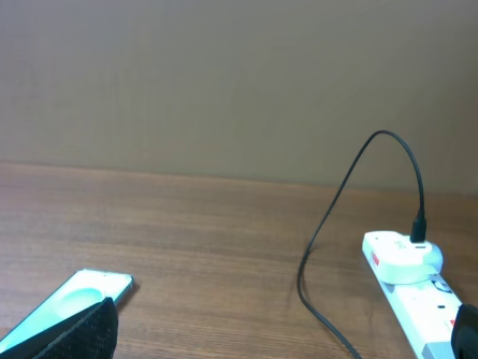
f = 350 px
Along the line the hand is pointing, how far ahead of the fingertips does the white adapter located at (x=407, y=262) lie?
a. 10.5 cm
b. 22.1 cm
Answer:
b
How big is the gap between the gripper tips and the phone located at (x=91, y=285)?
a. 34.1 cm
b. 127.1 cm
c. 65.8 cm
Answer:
a
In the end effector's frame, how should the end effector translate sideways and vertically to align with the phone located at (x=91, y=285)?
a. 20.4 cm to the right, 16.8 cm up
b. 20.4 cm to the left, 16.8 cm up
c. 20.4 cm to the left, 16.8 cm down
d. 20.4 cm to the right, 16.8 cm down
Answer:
c
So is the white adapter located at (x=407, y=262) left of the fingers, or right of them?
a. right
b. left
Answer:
a
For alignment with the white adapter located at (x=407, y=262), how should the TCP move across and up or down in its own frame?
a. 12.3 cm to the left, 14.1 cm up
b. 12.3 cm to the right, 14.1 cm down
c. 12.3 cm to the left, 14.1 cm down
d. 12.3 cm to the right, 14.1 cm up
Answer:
b
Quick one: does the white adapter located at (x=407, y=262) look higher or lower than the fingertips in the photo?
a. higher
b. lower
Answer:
a
